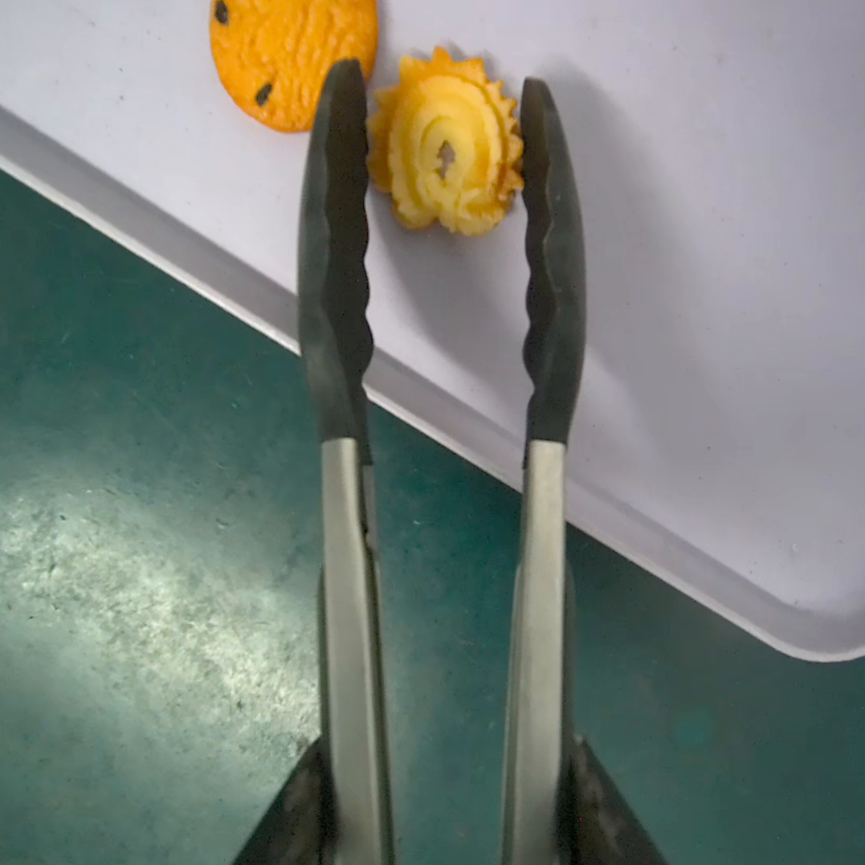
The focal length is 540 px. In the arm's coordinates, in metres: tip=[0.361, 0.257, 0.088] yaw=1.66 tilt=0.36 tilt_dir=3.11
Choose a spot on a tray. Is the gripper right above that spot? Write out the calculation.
Tray: pixel (736, 419)
Where the gripper would land: (433, 620)
Gap right in the picture ≈ 0.090 m
Gap up in the picture ≈ 0.058 m
Picture right, in the arm's axes = (cos(yaw), sin(yaw)) = (cos(1.66), sin(1.66)) = (-0.089, 0.996)
Picture up, in the arm's axes = (-sin(yaw), cos(yaw)) = (-0.996, -0.089)
Move = gap right × picture right + gap up × picture up = 0.090 × (-0.089, 0.996) + 0.058 × (-0.996, -0.089) = (-0.066, 0.084) m
Target = tip + move = (0.361, 0.257) + (-0.066, 0.084) = (0.295, 0.341) m
Distance to move = √((-0.066)² + 0.084²) = 0.107 m
Lined up (within 0.02 m)? 0.107 ≥ 0.02, so no
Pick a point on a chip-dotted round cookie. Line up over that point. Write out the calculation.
Chip-dotted round cookie: pixel (286, 50)
Where the gripper would land: (433, 620)
Gap right in the picture ≈ -0.037 m
Gap up in the picture ≈ 0.143 m
Picture right, in the arm's axes = (cos(yaw), sin(yaw)) = (cos(1.66), sin(1.66)) = (-0.089, 0.996)
Picture up, in the arm's axes = (-sin(yaw), cos(yaw)) = (-0.996, -0.089)
Move = gap right × picture right + gap up × picture up = -0.037 × (-0.089, 0.996) + 0.143 × (-0.996, -0.089) = (-0.139, -0.050) m
Target = tip + move = (0.361, 0.257) + (-0.139, -0.050) = (0.222, 0.207) m
Distance to move = √((-0.139)² + (-0.050)²) = 0.148 m
Already lined up (within 0.02 m)? 0.148 ≥ 0.02, so no
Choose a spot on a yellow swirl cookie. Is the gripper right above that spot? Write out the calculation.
Yellow swirl cookie: pixel (446, 150)
Where the gripper would land: (433, 620)
Gap right in the picture ≈ 0.002 m
Gap up in the picture ≈ 0.121 m
Picture right, in the arm's axes = (cos(yaw), sin(yaw)) = (cos(1.66), sin(1.66)) = (-0.089, 0.996)
Picture up, in the arm's axes = (-sin(yaw), cos(yaw)) = (-0.996, -0.089)
Move = gap right × picture right + gap up × picture up = 0.002 × (-0.089, 0.996) + 0.121 × (-0.996, -0.089) = (-0.121, -0.009) m
Target = tip + move = (0.361, 0.257) + (-0.121, -0.009) = (0.240, 0.248) m
Distance to move = √((-0.121)² + (-0.009)²) = 0.121 m
Lined up (within 0.02 m)? 0.121 ≥ 0.02, so no
